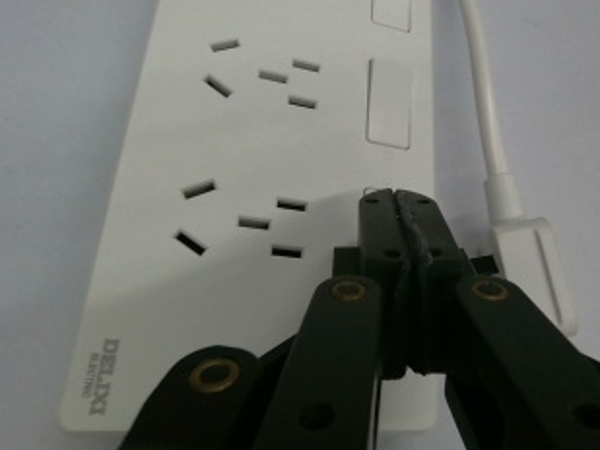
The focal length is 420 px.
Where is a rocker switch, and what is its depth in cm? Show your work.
Position in the image: (391, 99)
Edge pixels: (367, 103), (410, 103)
Apparent span = 410 - 367 = 43 px
Real span ≈ 1.4 cm
Distance from the camera = focal length * real span / apparent span = 420 * 1.4 / 43 = 13.7 cm
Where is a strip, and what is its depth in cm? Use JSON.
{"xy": [247, 136], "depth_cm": 11.5}
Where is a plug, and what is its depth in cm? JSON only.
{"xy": [538, 255], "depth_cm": 12.1}
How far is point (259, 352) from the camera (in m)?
0.100
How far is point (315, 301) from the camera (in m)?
0.072
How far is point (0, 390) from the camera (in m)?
0.102
